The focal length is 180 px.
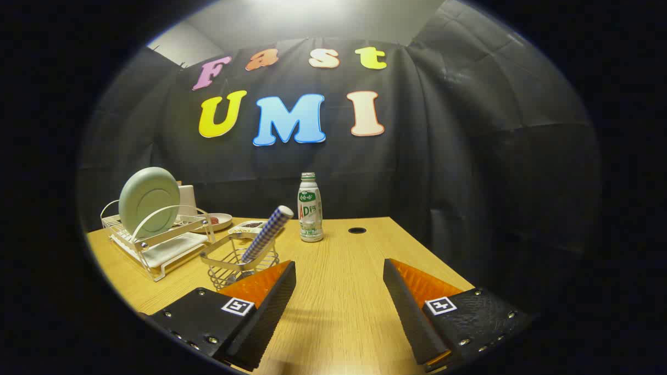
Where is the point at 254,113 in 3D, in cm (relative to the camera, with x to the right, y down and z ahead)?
(-39.6, -42.1, 76.8)

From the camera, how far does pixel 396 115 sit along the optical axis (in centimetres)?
79.0

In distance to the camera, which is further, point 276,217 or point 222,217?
point 222,217

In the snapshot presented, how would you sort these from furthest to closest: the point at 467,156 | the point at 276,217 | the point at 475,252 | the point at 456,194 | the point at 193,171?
the point at 193,171, the point at 456,194, the point at 467,156, the point at 475,252, the point at 276,217

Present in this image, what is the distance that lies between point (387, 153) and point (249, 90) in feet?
2.730

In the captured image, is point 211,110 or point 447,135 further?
point 211,110

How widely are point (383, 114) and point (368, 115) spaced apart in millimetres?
77

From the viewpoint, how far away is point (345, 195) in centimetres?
78.7

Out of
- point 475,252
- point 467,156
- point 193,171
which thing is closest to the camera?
point 475,252

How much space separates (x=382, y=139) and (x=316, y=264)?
2.260 ft

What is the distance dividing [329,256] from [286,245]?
0.415ft

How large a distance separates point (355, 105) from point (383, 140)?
0.824 ft

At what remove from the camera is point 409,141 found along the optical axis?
2.573 feet

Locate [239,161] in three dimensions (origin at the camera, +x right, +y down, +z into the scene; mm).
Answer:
(-438, -139, 749)

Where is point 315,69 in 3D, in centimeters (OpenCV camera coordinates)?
(-11.0, -75.5, 79.4)

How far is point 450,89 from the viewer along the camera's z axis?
1.770 ft

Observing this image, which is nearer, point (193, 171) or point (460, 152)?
point (460, 152)

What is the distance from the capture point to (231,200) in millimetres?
744

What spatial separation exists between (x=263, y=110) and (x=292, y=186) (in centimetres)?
46.7

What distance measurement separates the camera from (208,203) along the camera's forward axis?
736 millimetres

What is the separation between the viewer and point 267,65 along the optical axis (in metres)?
0.787

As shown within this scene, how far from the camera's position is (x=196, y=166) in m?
0.733

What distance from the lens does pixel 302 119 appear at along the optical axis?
2.566 ft
